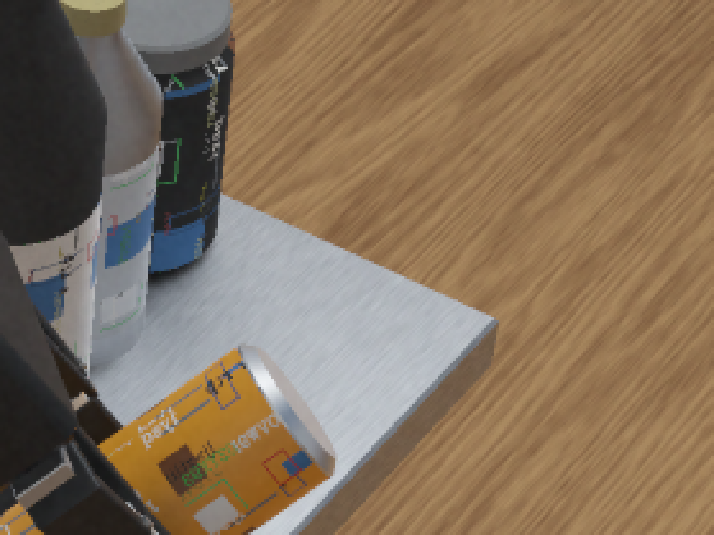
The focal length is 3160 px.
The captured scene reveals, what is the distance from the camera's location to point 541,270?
99.51 inches

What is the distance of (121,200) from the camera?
1.305m

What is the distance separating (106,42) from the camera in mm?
1275

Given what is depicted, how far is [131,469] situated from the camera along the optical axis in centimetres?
103.1

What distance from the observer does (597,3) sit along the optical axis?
2.832 metres

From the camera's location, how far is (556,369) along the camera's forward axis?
243.4cm
